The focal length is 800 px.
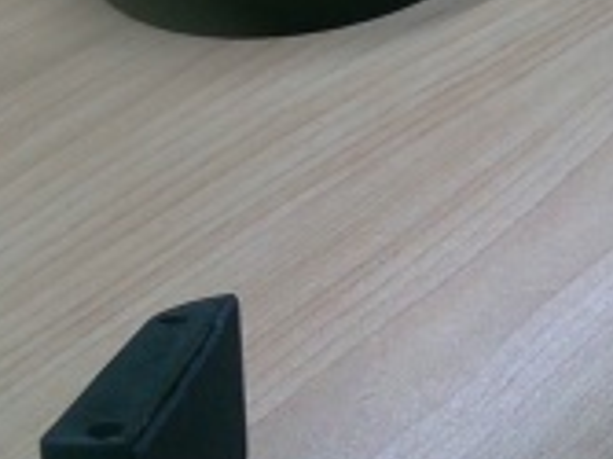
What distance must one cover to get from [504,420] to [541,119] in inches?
3.50

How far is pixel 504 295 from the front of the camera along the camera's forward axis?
0.163 m

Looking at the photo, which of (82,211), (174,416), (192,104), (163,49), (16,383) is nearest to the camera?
(174,416)

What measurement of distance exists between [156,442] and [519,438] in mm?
86

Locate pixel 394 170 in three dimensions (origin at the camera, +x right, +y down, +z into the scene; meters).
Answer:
(0.022, -0.014, 0.196)

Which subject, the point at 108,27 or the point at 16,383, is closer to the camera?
the point at 16,383

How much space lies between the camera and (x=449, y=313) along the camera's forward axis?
6.39 inches

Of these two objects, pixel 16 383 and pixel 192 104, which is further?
pixel 192 104

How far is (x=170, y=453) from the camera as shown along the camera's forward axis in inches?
3.00

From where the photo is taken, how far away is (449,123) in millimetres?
205

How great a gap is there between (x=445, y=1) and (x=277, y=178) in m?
0.087

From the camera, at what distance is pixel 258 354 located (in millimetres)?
163

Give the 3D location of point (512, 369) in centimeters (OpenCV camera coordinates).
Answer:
(4.0, 2.7, 15.0)

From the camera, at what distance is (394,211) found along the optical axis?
186mm

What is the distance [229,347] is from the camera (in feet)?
0.314

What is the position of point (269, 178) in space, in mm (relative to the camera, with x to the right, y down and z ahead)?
(-8, -12, 201)

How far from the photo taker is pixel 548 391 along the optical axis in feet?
0.476

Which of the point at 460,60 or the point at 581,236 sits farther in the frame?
the point at 460,60

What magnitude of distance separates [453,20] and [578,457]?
14.4cm

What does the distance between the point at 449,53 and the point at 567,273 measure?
86 millimetres

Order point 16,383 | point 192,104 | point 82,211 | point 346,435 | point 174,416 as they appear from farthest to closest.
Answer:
point 192,104 → point 82,211 → point 16,383 → point 346,435 → point 174,416

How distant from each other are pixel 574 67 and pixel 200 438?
0.166m

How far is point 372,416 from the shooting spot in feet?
0.487
